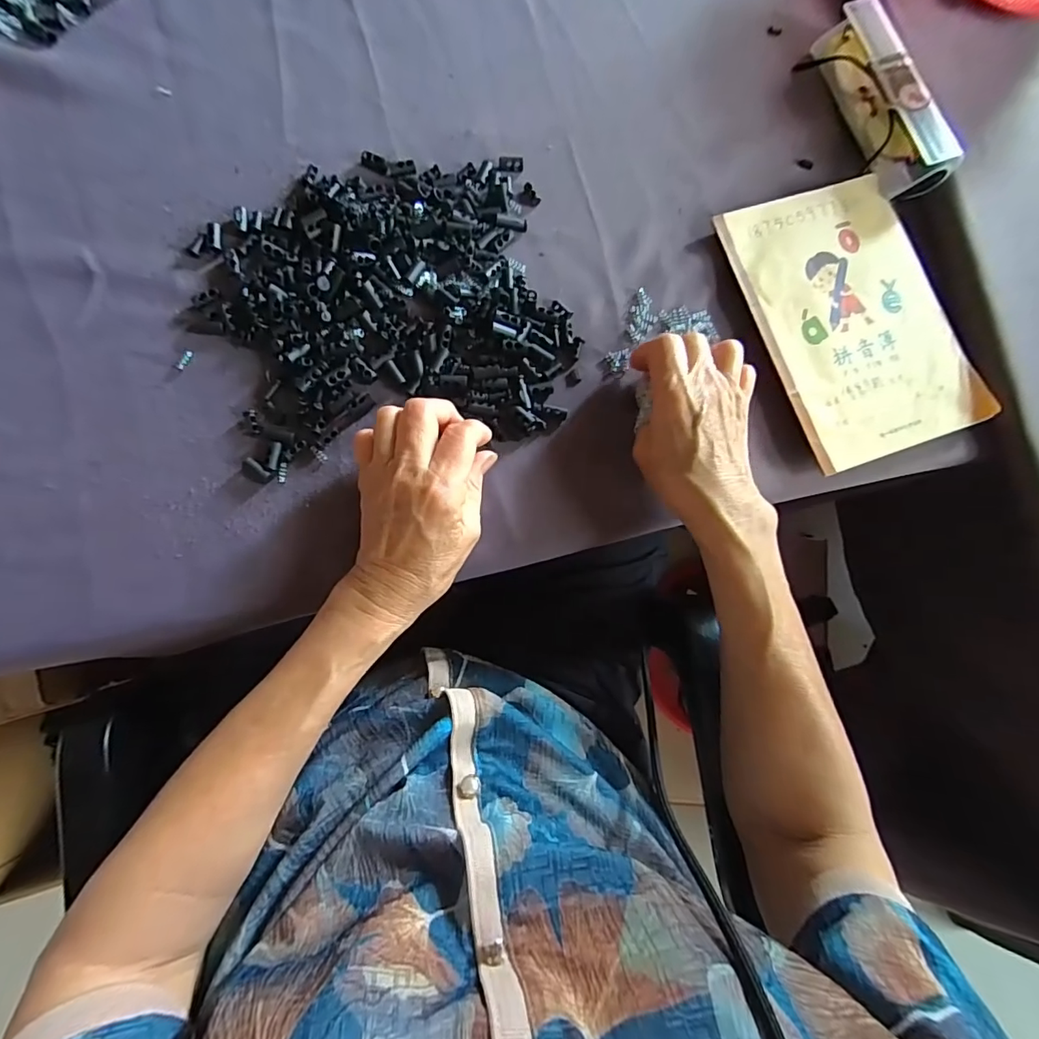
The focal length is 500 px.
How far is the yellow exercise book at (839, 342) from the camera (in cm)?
36.8
